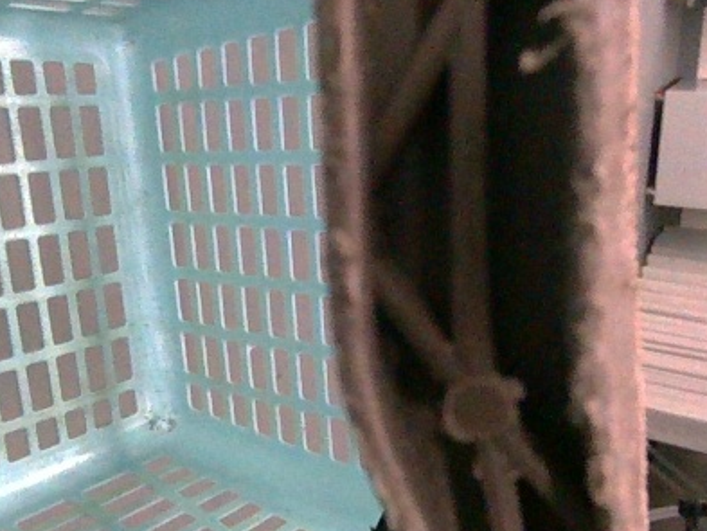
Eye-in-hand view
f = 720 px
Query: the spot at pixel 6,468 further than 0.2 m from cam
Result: Yep
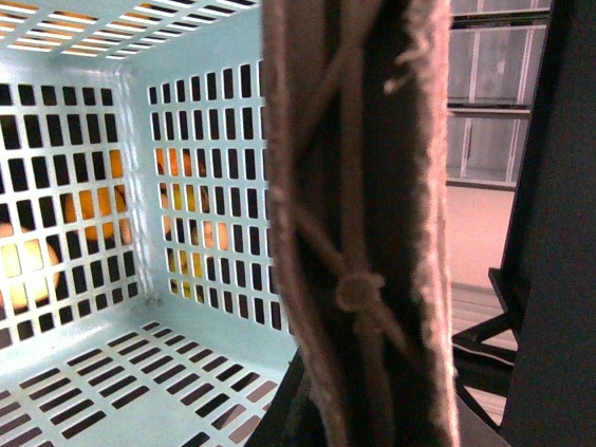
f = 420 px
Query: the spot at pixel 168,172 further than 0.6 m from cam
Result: Nope
